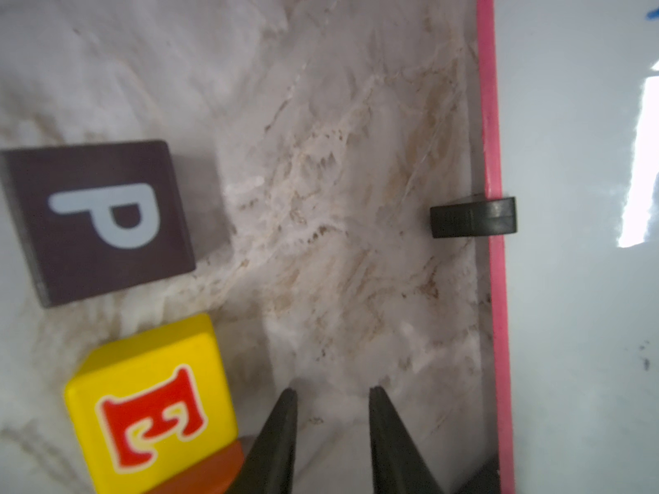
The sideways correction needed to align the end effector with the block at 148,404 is 0.042 meters to the left.
